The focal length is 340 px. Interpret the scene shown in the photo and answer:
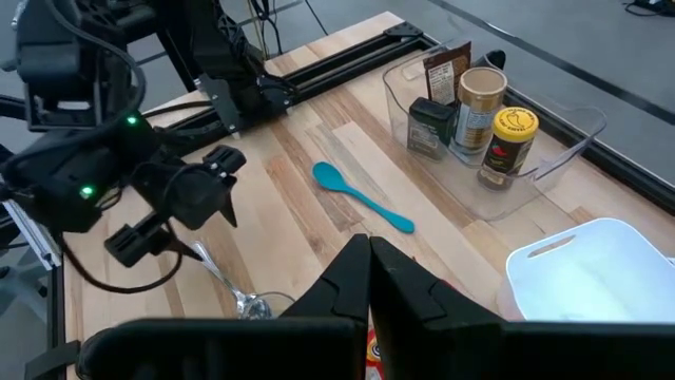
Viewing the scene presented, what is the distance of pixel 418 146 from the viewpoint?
0.518 metres

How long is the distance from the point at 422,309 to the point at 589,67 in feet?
8.462

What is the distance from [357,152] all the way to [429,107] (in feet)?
0.457

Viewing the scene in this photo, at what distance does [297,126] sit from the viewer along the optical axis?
61.2 cm

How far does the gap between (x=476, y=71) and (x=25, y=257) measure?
1.731 m

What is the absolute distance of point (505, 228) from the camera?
441 mm

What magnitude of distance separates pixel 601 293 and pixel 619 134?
1.758 metres

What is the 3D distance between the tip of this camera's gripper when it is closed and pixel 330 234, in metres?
0.363

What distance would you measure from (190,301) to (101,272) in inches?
5.98

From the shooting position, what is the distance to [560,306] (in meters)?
0.373

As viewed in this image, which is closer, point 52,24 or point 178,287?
point 52,24

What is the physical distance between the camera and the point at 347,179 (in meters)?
0.523

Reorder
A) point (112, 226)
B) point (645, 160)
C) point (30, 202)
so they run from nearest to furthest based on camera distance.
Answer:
point (30, 202), point (112, 226), point (645, 160)

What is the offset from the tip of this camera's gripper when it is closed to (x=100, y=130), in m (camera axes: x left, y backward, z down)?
(0.212, -0.179, -0.071)

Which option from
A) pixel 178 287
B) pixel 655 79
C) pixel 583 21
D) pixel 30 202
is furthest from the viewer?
pixel 583 21

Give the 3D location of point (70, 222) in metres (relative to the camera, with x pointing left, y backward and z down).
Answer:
(0.224, -0.284, 0.025)

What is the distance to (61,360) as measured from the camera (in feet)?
1.307

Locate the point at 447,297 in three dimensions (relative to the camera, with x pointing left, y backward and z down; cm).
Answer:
(-2.1, -6.6, 2.0)

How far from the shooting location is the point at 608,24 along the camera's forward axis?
2260 mm

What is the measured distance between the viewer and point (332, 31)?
103.14 inches

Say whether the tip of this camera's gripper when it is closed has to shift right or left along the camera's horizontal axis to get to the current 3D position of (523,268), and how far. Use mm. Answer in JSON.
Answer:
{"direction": "right", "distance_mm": 183}

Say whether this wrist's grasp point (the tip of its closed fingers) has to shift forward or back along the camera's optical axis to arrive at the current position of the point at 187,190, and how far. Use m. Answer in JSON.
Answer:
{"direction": "forward", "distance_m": 0.233}

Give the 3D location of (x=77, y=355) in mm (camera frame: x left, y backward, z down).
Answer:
(312, -406, 195)

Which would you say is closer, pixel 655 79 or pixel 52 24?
pixel 52 24

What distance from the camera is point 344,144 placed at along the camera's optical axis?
0.571 meters

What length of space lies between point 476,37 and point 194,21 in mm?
2361
